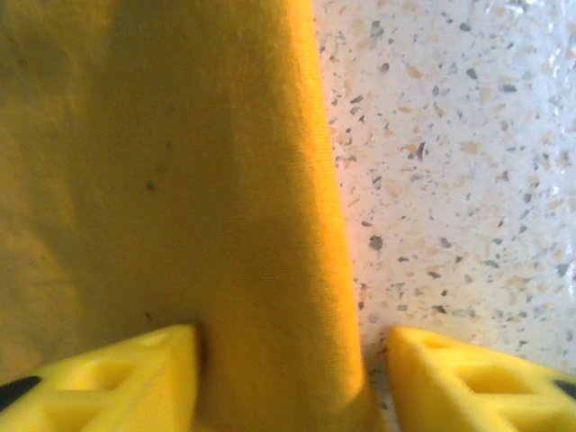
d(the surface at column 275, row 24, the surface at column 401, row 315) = 7.5 cm
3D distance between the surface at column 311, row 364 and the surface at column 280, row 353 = 0.9 cm
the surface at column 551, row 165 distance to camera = 7.5 cm
